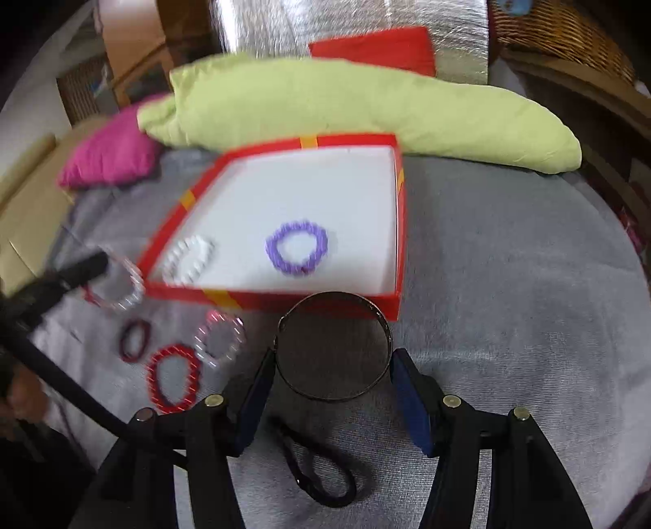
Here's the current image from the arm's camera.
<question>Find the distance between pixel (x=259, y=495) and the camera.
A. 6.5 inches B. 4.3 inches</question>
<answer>B</answer>
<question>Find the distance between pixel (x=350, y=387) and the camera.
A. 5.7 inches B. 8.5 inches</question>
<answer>A</answer>
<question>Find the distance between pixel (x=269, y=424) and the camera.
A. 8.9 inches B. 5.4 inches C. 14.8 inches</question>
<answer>B</answer>
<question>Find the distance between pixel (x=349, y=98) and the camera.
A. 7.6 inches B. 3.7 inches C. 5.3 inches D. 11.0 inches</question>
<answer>D</answer>
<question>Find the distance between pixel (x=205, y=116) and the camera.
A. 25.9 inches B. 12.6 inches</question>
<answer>B</answer>
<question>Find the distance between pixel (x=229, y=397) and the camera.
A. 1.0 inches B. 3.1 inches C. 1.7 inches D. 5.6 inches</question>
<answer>B</answer>
